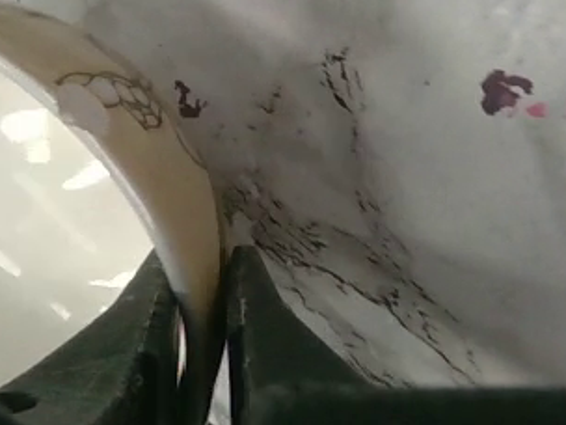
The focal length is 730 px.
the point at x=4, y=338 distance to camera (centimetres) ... 18
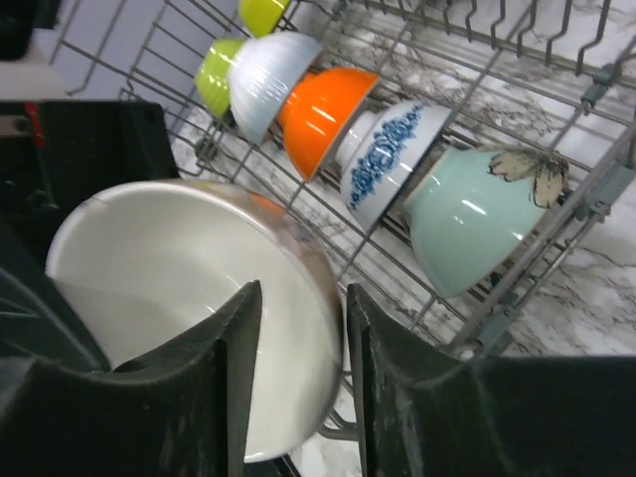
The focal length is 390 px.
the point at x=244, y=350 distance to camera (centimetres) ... 11
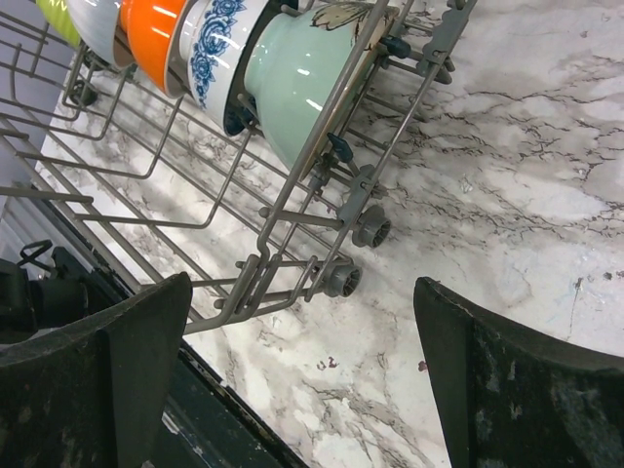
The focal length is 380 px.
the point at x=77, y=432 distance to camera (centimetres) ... 8
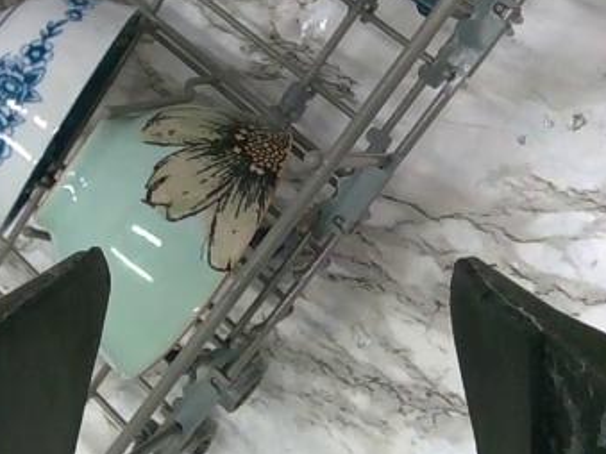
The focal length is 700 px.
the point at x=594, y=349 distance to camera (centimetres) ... 9
